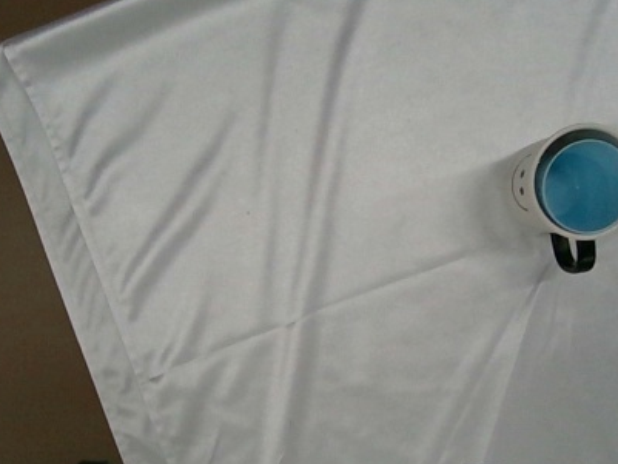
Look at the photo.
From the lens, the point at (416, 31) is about 56.9 cm away.
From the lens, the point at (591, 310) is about 57.1 cm away.
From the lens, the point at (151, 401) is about 59.3 cm away.
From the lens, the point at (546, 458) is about 57.7 cm away.
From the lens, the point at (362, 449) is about 58.5 cm away.
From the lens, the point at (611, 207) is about 48.9 cm away.
